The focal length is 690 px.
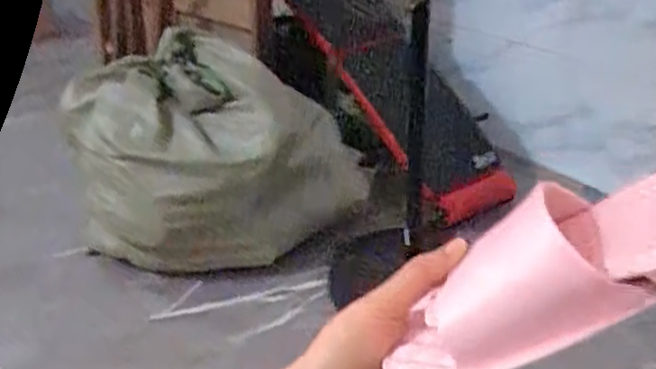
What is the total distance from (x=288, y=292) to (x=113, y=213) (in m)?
0.50

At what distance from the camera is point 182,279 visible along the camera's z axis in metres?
1.74

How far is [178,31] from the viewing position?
6.394ft

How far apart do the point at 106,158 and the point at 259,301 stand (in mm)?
517

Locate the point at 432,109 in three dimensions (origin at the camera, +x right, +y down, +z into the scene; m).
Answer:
(0.293, -0.210, 1.921)

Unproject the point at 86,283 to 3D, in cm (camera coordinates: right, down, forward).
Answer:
(-69.0, 28.5, 197.2)

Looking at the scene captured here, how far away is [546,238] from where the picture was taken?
32.1cm

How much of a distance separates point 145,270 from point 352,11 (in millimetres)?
898

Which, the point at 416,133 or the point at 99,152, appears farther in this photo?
the point at 416,133

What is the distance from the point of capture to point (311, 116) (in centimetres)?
162.0

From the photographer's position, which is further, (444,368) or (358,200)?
(358,200)

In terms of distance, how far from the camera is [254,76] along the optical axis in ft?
5.60

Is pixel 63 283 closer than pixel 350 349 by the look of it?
No

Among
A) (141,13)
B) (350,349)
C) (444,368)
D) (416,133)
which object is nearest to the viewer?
(444,368)

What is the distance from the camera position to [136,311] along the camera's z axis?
1.85 metres

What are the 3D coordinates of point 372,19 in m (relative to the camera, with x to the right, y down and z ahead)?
(0.120, -0.445, 1.853)

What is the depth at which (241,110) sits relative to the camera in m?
1.70

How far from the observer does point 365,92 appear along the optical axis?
2093 mm

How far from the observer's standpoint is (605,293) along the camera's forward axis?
295 mm

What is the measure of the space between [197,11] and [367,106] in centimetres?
63.8

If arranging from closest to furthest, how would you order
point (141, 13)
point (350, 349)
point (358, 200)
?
point (350, 349) < point (358, 200) < point (141, 13)

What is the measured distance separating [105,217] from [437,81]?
3.136 feet

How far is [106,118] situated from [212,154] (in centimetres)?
26.4
